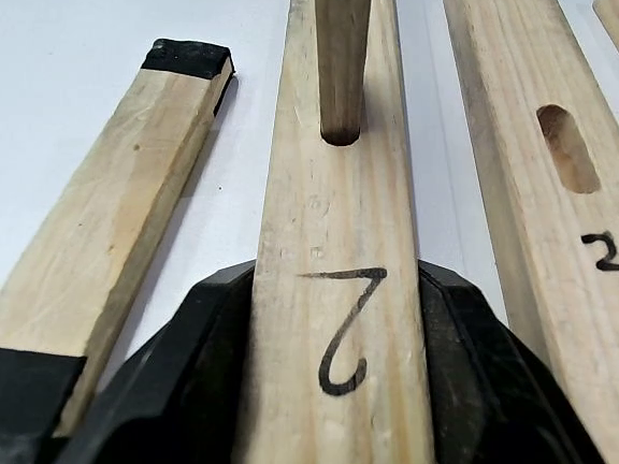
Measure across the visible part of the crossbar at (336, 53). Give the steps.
True size ≈ 1.1 cm
Edges: (317, 53), (365, 53)
Apparent size = 365 − 317 = 48 px
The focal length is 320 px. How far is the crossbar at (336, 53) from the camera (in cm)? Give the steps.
Distance from the camera = focal length × true size / apparent size = 320 × 1.1 / 48 = 7.3 cm
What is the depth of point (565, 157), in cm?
10.3
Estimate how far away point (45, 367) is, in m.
0.070
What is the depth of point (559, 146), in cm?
10.6
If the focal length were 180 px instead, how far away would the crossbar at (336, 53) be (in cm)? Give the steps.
Distance from the camera = focal length × true size / apparent size = 180 × 1.1 / 48 = 4.1 cm
